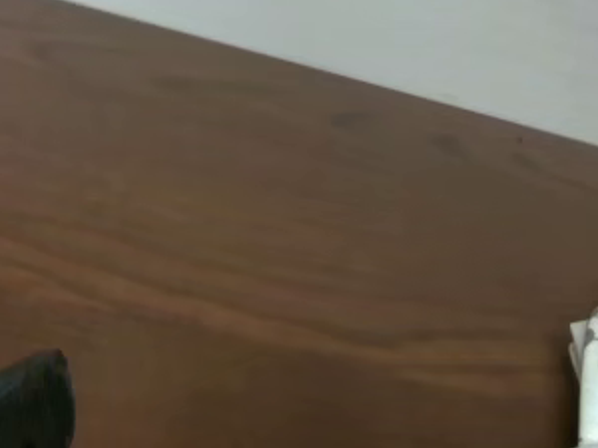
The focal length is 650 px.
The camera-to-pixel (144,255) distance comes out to 14.2 inches.
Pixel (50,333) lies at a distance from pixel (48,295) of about 1.0 inches.
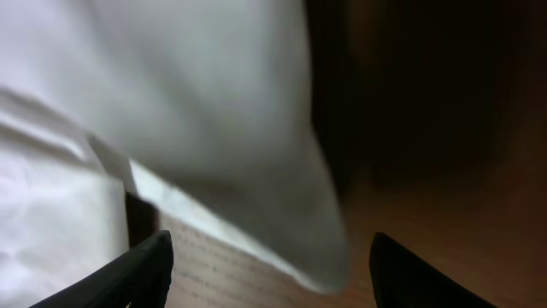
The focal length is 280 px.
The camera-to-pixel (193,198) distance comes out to 4.7 inches.
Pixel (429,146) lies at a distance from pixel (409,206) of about 1.1 inches.
